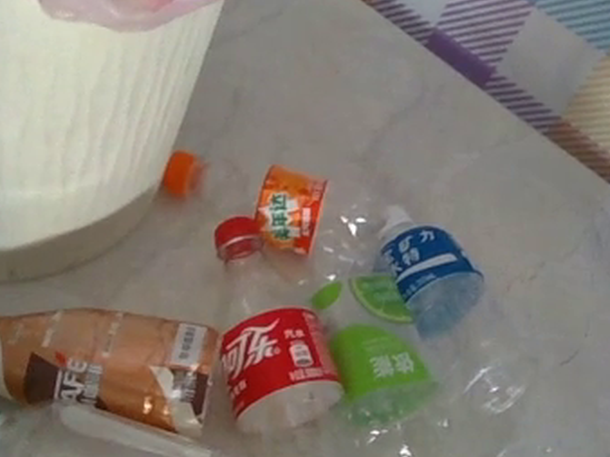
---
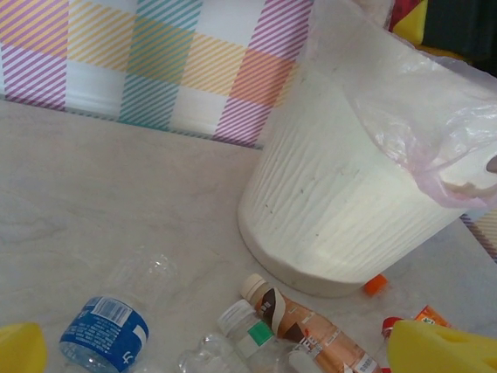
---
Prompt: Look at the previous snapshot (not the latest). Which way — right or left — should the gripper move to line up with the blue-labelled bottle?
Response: right

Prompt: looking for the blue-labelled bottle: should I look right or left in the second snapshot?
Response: left

